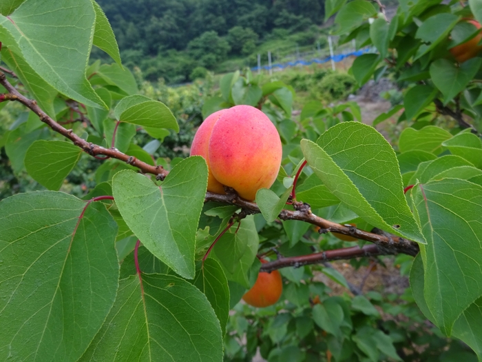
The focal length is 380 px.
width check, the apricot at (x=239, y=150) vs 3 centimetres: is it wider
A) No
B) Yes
B
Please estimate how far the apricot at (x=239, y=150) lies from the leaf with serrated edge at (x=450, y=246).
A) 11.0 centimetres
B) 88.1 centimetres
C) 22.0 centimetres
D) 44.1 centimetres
A
